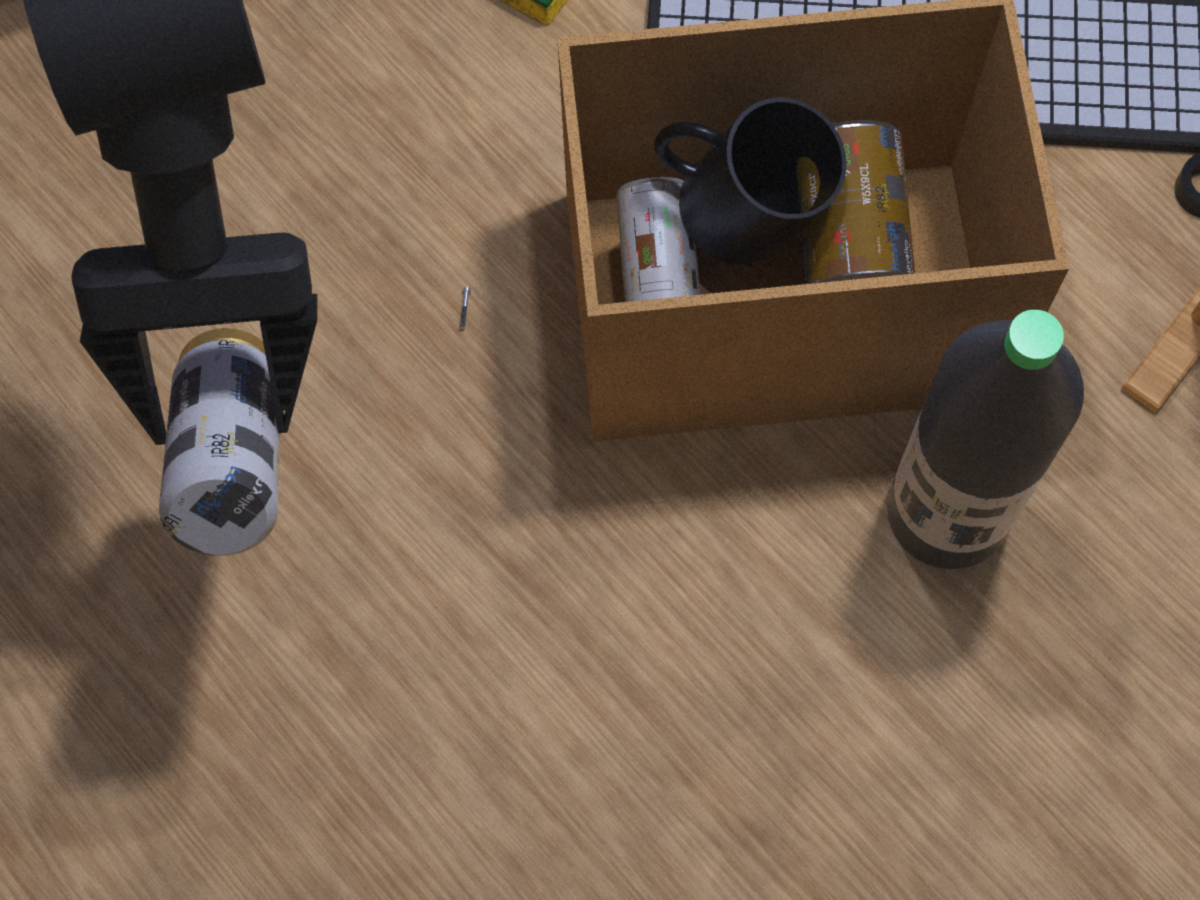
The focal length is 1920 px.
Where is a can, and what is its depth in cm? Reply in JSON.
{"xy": [859, 209], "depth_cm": 128.4}
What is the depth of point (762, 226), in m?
1.261
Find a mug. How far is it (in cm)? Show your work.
Position in the image: (761, 174)
Edge pixels: (737, 118), (785, 241)
Apparent size = sqrt((785 - 737)^2 + (241 - 118)^2) = 132 px
Physical size ≈ 8.8 cm
Depth = focal length * physical size / apparent size = 1920 * 8.8 / 132 = 128.0 cm
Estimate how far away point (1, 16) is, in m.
1.521
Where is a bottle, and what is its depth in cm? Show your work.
Position in the image: (984, 439)
Edge pixels: (925, 401), (1044, 473)
Apparent size = sqrt((1044 - 925)^2 + (473 - 401)^2) = 139 px
Physical size ≈ 8.6 cm
Depth = focal length * physical size / apparent size = 1920 * 8.6 / 139 = 118.8 cm
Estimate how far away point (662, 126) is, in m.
1.361
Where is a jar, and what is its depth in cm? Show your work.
Position in the image: (220, 446)
Edge pixels: (166, 440), (278, 443)
Apparent size = sqrt((278 - 166)^2 + (443 - 440)^2) = 112 px
Physical size ≈ 6.5 cm
Depth = focal length * physical size / apparent size = 1920 * 6.5 / 112 = 111.4 cm
